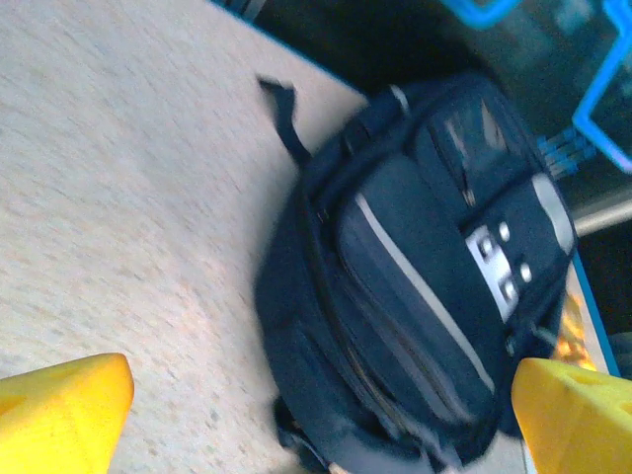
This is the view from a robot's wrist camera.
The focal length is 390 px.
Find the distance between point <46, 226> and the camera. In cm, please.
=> Roughly 24.0 cm from the viewpoint.
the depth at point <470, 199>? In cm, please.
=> 43.9 cm, roughly.
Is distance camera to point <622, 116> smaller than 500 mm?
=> No
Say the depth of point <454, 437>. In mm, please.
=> It's 320 mm away.
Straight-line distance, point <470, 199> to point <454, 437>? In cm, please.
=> I'd say 25.0 cm.
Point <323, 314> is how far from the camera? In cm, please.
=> Close to 26.5 cm.
